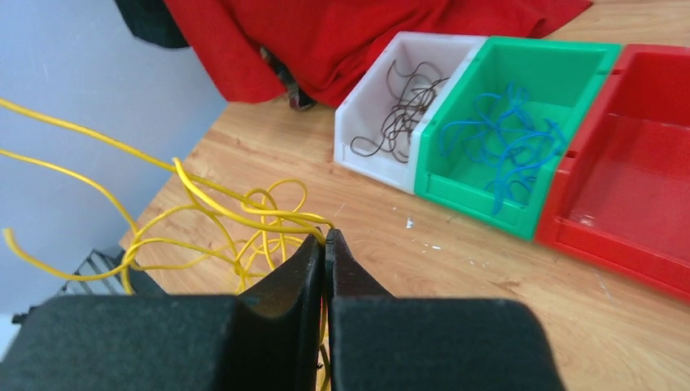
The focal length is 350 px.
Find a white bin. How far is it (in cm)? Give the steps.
Position in the image: (449, 50)
Opposite edges: (363, 174), (430, 33)
Apparent size = sqrt((430 - 363)**2 + (174 - 33)**2) = 156 px
Actual size ~ 18.7 cm
Depth = focal length * actual size / apparent size = 350 * 18.7 / 156 = 42.0 cm
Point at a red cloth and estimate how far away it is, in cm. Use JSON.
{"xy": [326, 36], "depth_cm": 46.1}
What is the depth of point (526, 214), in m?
0.289
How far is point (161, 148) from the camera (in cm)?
66.8
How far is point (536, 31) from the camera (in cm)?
43.7
